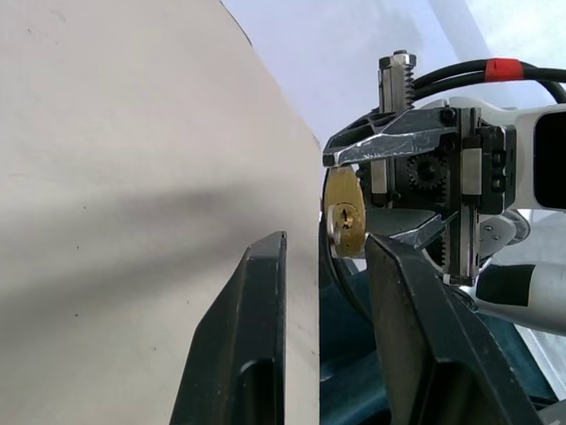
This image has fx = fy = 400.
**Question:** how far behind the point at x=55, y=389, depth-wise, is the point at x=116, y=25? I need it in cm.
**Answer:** 15.9 cm

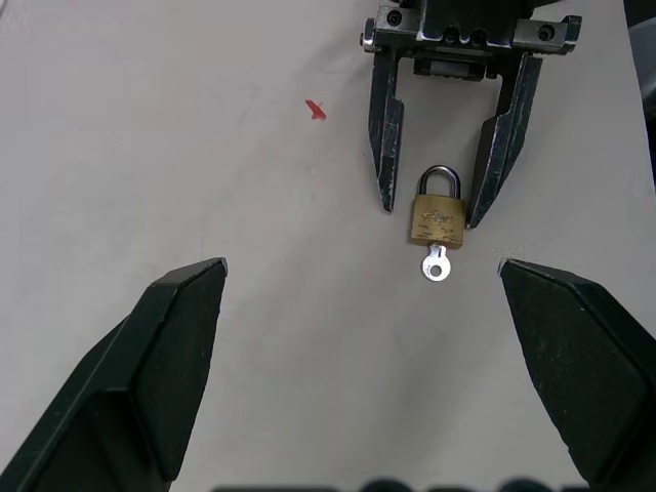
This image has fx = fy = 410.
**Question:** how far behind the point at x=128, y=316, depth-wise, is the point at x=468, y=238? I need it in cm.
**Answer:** 12.0 cm

